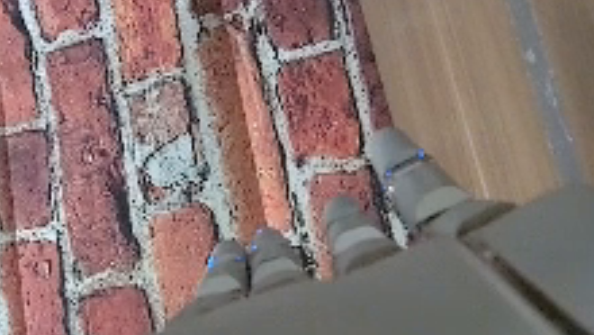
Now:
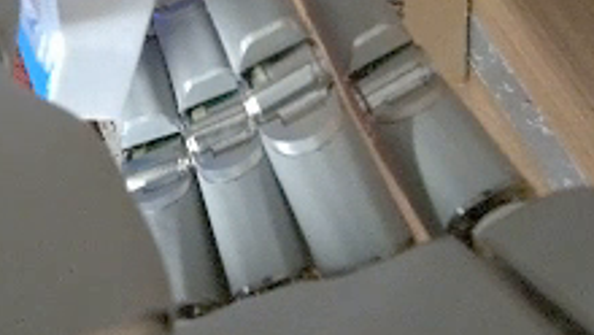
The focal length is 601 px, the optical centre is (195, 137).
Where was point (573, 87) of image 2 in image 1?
out of view
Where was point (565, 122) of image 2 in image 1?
out of view
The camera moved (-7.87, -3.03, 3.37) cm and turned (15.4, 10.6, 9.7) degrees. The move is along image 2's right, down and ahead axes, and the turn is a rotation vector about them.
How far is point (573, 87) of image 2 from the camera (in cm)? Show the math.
In image 1: out of view, so can't triangulate
Depth ≈ 21.7 cm
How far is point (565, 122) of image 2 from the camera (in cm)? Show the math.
In image 1: out of view, so can't triangulate
Depth ≈ 22.8 cm
